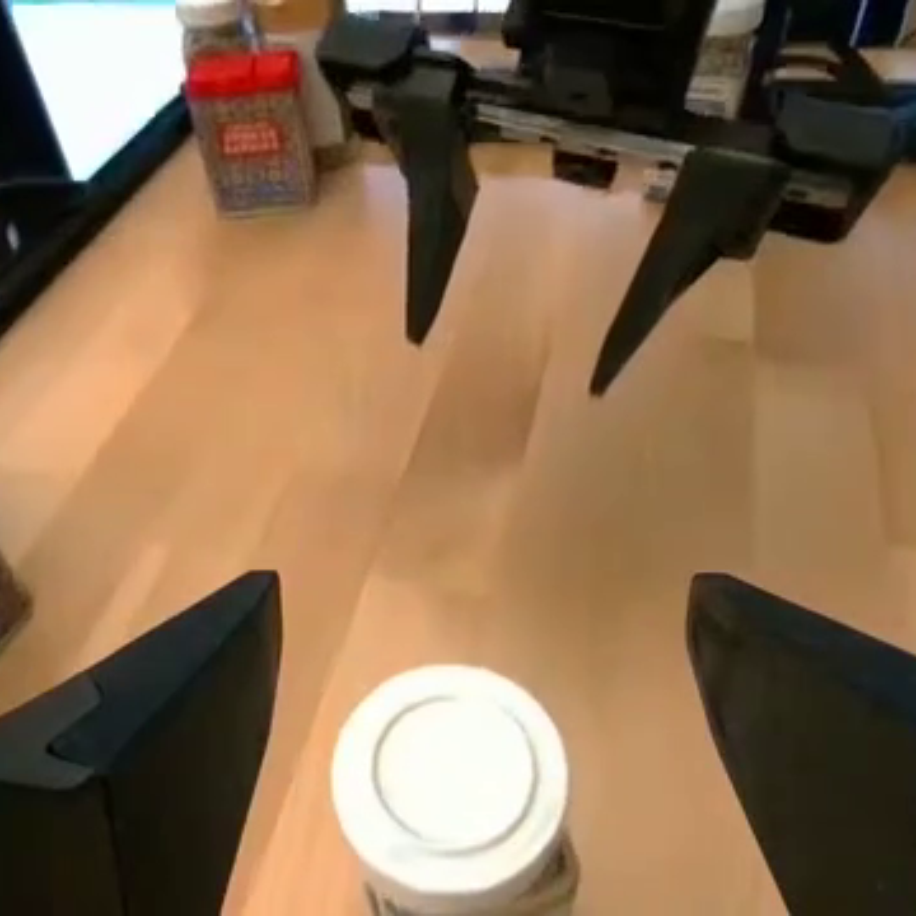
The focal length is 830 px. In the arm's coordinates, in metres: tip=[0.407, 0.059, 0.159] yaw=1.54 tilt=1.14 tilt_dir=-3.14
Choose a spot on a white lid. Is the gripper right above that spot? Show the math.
White lid: pixel (449, 751)
Spot straight below the gripper: (469, 790)
Gap right in the picture ≈ -0.003 m
Gap up in the picture ≈ 0.008 m
Picture right, in the arm's axes = (cos(yaw), sin(yaw)) = (cos(1.54), sin(1.54)) = (0.031, 1.000)
Picture up, in the arm's axes = (-sin(yaw), cos(yaw)) = (-1.000, 0.031)
Move = gap right · picture right + gap up · picture up = -0.003 · (0.031, 1.000) + 0.008 · (-1.000, 0.031) = (-0.008, -0.003) m
Target = tip + move = (0.407, 0.059) + (-0.008, -0.003) = (0.399, 0.056) m
Distance to move = √((-0.008)² + (-0.003)²) = 0.009 m
Lined up (within 0.02 m)? 0.009 < 0.02, so yes
